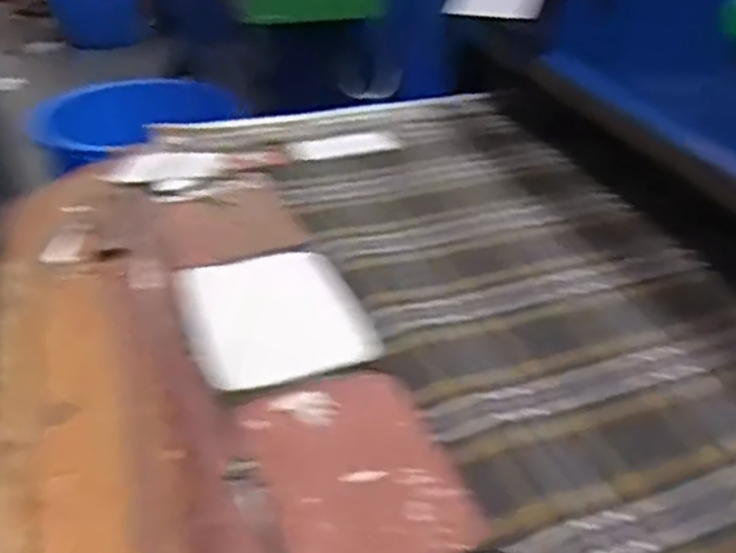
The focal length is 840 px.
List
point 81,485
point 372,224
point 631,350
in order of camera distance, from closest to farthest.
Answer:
point 81,485 → point 631,350 → point 372,224

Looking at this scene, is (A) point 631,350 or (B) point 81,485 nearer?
(B) point 81,485

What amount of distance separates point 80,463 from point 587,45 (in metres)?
0.691

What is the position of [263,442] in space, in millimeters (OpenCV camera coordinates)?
(-74, 118, 611)

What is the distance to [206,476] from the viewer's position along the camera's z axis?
58.6 cm

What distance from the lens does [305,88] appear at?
2322 millimetres

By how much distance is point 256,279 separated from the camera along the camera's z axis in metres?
0.774

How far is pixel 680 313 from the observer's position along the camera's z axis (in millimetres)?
729

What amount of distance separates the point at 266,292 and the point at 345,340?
3.89 inches

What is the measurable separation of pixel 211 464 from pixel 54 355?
0.196m

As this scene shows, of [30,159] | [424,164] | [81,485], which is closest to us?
[81,485]

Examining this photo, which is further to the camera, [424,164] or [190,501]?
[424,164]

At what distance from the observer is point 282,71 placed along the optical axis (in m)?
2.314

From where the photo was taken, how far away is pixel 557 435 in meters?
0.595

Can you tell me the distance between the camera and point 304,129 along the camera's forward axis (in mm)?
1135

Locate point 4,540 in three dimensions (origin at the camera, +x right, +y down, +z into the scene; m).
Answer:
(-0.221, 0.160, 0.532)

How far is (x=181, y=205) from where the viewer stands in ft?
3.058

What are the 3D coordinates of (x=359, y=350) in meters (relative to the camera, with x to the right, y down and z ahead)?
(-0.007, 0.060, 0.687)

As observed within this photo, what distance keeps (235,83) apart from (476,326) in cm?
182.9

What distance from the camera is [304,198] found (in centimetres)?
93.3

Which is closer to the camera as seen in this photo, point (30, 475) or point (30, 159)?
point (30, 475)

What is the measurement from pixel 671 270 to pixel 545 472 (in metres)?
0.312

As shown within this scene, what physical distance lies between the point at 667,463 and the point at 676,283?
0.244 meters
